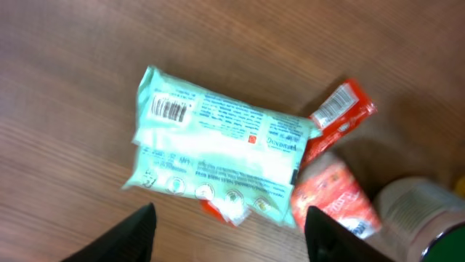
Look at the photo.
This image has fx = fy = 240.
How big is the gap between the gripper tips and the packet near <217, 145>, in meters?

roughly 0.063 meters

